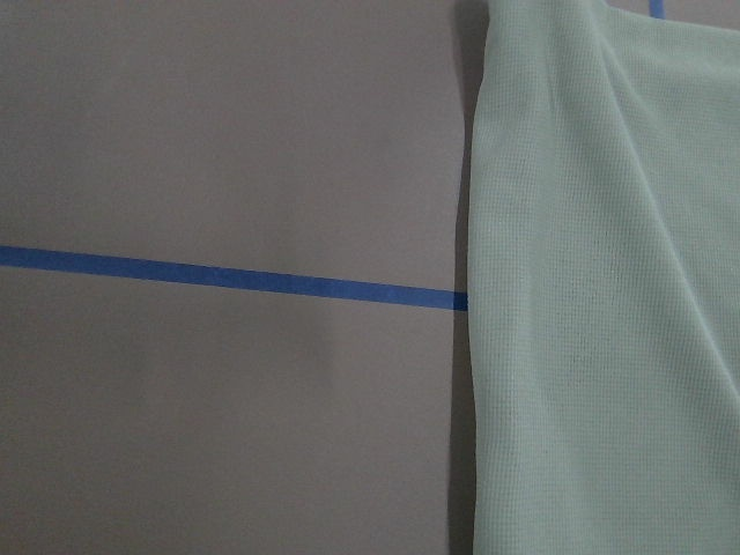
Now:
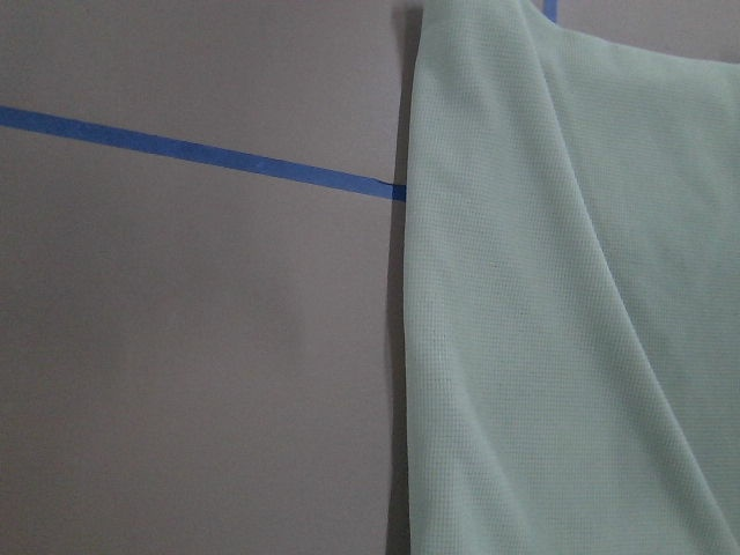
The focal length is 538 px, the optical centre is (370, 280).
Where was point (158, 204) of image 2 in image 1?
[302, 347]
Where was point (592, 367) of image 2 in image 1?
out of view
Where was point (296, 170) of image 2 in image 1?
[431, 299]
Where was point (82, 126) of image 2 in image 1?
[225, 275]
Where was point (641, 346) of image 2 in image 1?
out of view
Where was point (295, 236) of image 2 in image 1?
[436, 369]
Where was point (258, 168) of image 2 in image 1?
[394, 300]
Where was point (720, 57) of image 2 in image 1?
out of view
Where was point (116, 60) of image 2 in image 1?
[251, 206]
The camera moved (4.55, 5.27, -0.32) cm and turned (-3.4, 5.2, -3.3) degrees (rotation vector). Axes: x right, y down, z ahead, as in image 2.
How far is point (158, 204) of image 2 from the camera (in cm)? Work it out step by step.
Match in image 1: (302, 347)
Lens distortion: small
With the camera's turn undone = (302, 347) rotated by (3.4, -5.2, 3.3) degrees = (249, 310)
Disparity in y = 310 - 204 = 106 px
Pixels from centre = 310 - 280 = 30 px
Depth = (focal length * move down - pixels from centre * move ahead) / disparity = (538 * 5.27 - 30 * (-0.32)) / 106 = (2835.26 - (-9.6)) / 106 = 2844.86 / 106 = 26.8 cm
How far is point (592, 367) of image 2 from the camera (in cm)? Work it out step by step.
Match in image 1: out of view, so can't triangulate
Depth by eye: about 30.3 cm
